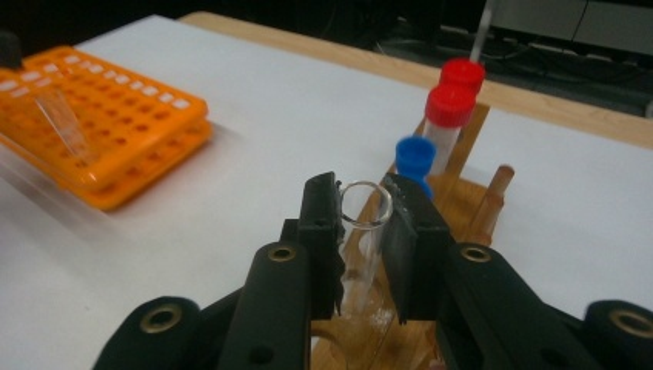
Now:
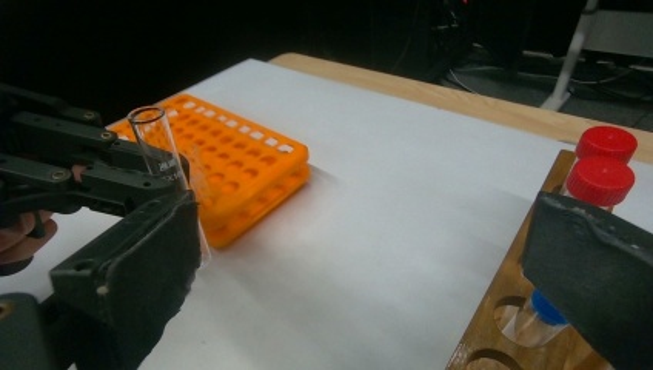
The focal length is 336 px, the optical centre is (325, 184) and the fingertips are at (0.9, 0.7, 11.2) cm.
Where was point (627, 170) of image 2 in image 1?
[470, 95]
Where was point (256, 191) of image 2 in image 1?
[145, 148]
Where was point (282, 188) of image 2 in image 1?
[180, 146]
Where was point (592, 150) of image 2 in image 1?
[447, 80]
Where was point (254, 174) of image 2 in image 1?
[144, 131]
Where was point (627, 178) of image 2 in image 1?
[468, 102]
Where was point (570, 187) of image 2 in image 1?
[428, 113]
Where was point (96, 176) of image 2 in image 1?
out of view
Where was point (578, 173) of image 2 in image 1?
[434, 100]
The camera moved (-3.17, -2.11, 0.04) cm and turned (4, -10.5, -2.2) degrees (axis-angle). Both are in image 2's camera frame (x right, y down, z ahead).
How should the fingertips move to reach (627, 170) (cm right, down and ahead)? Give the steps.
Same point in image 1: (470, 95)
Lens distortion: small
Corrected for the turn = (470, 95) rotated by (-4, 10.5, 2.2) degrees = (550, 119)
Parallax in x = 550 - 627 = -77 px
Pixels from centre = 550 - 325 = 225 px
Depth = (focal length × move right - pixels from centre × move ahead) / parallax = (336 × (-3.17) - 225 × 0.04) / (-77) = (-1065.12 - 9) / (-77) = -1074.12 / (-77) = 13.9 cm
Right of the camera = (x - centre x) × depth / focal length = (627 - 325) × 13.9 / 336 = 12.5 cm
Down from the camera = (y - centre y) × depth / focal length = (170 - 184) × 13.9 / 336 = -0.6 cm
From the fingertips = (right, down, depth) - fingertips = (12.5, -0.6, 13.9) - (0.9, 0.7, 11.2) = (11.6, -1.3, 2.7) cm
Would the fingertips close on that exact spot? no
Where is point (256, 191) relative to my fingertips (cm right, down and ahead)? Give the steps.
Same point in image 1: (145, 148)
Lens distortion: small
Corrected for the turn = (145, 148) rotated by (-4, 10.5, 2.2) degrees = (220, 168)
Parallax in x = 220 - 256 = -36 px
Pixels from centre = 220 - 325 = -105 px
Depth = (focal length × move right - pixels from centre × move ahead) / parallax = (336 × (-3.17) - (-105) × 0.04) / (-36) = (-1065.12 - (-4.2)) / (-36) = -1060.92 / (-36) = 29.5 cm
Right of the camera = (x - centre x) × depth / focal length = (256 - 325) × 29.5 / 336 = -6.1 cm
Down from the camera = (y - centre y) × depth / focal length = (191 - 184) × 29.5 / 336 = 0.6 cm
From the fingertips = (right, down, depth) - fingertips = (-6.1, 0.6, 29.5) - (0.9, 0.7, 11.2) = (-7.0, -0.1, 18.3) cm
Would the fingertips close on that exact spot? no
